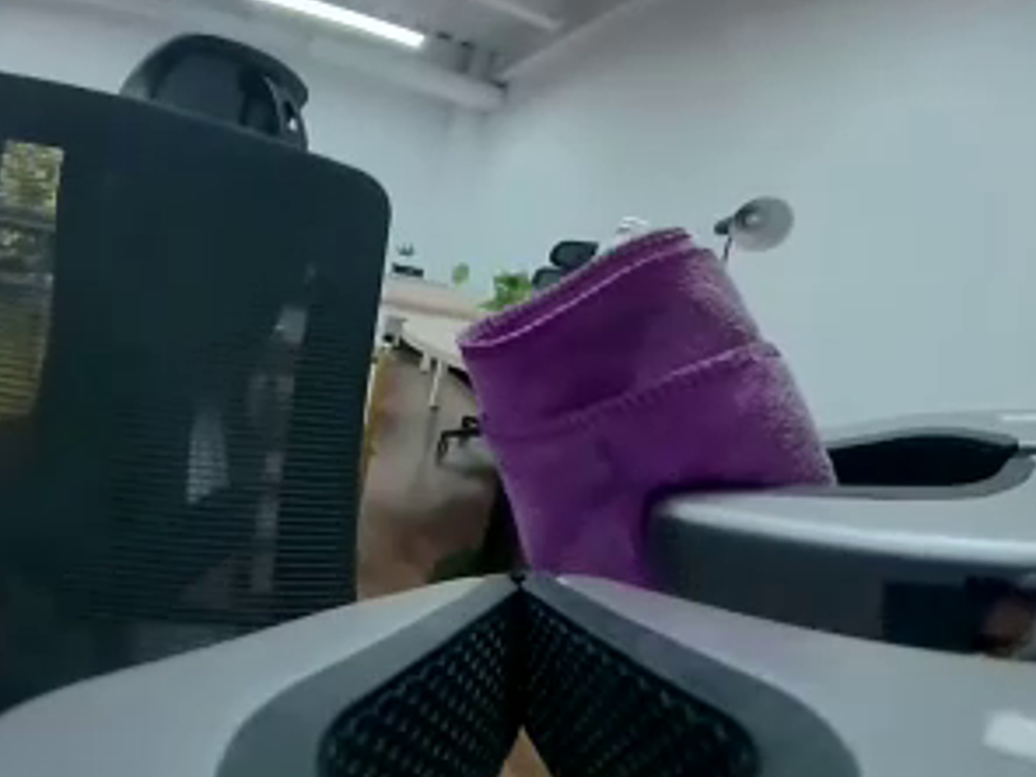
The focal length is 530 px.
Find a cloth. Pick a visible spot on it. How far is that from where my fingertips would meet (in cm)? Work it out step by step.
Where the fingertips would meet: pixel (542, 565), depth ≈ 11.0 cm
Cloth: pixel (631, 411), depth ≈ 12.7 cm
Forward = object depth − fingertip depth = 12.7 − 11.0 = 1.7 cm
Right of the fingertips ≈ 2.3 cm
Down from the fingertips ≈ -3.2 cm
Total distance = √(forward² + right² + down²) = √(1.7² + 2.3² + (-3.2)²) = 4.3 cm
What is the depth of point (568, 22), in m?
3.189
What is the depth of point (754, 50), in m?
1.978
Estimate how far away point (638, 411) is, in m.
0.126
